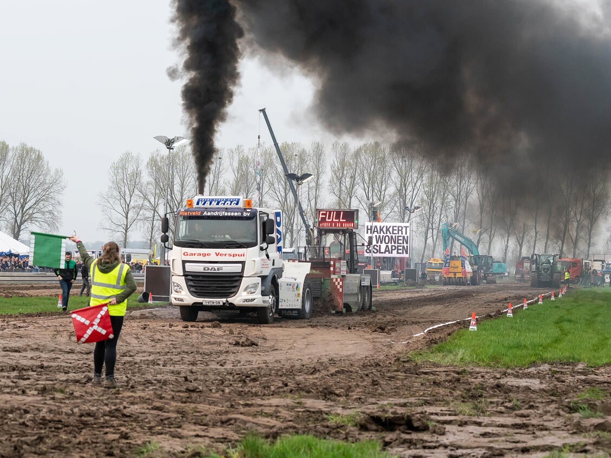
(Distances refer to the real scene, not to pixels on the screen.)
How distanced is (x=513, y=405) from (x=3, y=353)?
8.11 metres

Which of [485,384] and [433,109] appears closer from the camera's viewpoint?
[485,384]

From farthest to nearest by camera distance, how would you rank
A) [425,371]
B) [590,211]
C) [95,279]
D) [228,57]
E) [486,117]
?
[590,211] > [486,117] > [228,57] > [425,371] > [95,279]

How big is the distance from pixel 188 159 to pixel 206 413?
70.3 metres

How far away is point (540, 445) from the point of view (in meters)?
6.40

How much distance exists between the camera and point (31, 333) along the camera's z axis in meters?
15.4

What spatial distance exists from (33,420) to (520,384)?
6.49 metres

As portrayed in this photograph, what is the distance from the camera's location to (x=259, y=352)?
14043mm

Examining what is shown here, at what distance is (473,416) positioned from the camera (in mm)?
7801

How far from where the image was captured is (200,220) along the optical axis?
65.0 feet

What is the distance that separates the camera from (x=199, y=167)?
87.1ft

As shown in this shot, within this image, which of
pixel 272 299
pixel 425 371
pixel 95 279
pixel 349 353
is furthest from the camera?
pixel 272 299

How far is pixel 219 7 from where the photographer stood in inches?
953

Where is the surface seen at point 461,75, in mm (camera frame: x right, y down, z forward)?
(5757, -5639, 27638)

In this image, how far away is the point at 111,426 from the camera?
6670mm

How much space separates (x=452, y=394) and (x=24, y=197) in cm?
7479

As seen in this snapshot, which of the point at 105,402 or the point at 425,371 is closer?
the point at 105,402

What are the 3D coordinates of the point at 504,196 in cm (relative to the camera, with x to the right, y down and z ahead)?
(1138, -186, 4293)

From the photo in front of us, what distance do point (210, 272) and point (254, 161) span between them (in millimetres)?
55084

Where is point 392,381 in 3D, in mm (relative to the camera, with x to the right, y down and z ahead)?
(1198, 2099, 10309)

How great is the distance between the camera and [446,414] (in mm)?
7875

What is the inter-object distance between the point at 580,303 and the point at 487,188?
13324mm
